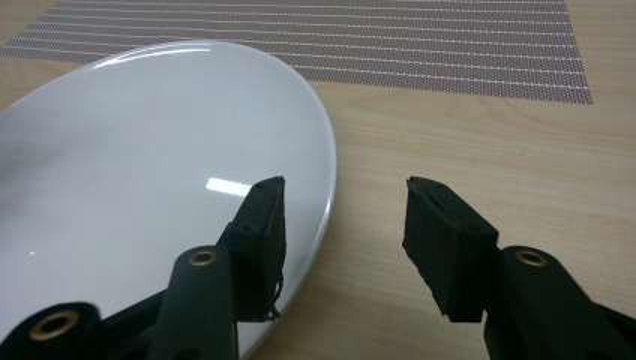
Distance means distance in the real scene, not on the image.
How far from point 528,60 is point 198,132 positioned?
8.01 inches

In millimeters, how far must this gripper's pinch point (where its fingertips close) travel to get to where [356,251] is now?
42

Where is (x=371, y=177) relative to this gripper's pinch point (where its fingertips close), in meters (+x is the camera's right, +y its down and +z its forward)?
(0.018, -0.008, 0.053)

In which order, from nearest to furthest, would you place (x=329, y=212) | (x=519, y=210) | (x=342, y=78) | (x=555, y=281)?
(x=555, y=281), (x=329, y=212), (x=519, y=210), (x=342, y=78)

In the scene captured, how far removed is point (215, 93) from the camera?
188 millimetres

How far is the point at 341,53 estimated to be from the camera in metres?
0.22

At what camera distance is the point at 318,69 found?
0.710 feet

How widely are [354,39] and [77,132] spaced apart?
188 millimetres

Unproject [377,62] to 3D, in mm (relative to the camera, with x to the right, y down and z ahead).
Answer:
(39, -77, 214)

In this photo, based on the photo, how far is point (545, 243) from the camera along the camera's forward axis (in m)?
0.14

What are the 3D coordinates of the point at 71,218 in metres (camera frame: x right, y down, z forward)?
(-0.129, 0.020, 0.169)

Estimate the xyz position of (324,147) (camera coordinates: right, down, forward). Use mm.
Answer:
(3, -13, 135)

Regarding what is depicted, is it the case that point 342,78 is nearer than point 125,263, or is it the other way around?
point 125,263

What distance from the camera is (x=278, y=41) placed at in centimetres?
24.0

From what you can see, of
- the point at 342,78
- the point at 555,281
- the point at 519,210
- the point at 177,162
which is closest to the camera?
the point at 555,281

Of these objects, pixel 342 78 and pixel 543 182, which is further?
pixel 342 78

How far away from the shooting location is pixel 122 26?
28.2 cm

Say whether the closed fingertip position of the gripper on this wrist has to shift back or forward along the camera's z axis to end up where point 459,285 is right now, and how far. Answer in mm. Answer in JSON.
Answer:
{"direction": "back", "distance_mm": 40}

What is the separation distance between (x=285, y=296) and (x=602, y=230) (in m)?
0.14

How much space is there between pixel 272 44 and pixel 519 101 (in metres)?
0.17

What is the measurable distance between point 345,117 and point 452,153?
0.06m

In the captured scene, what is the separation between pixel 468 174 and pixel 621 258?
6.6cm

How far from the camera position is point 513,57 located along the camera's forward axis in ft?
0.66

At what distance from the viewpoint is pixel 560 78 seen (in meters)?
0.19

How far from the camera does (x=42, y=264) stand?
0.519ft

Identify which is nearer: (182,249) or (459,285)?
(459,285)

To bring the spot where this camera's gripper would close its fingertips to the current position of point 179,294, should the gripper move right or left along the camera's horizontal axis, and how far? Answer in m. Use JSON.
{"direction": "left", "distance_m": 0.033}
